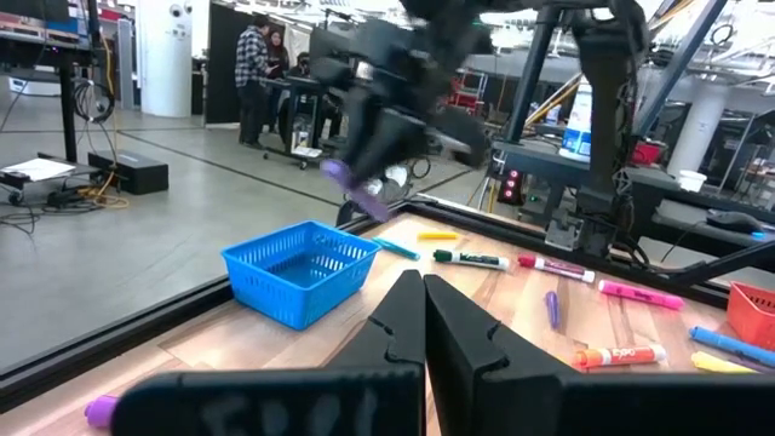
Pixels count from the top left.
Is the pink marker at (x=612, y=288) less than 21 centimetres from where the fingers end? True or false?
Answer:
false
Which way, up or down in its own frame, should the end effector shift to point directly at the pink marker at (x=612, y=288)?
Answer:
down
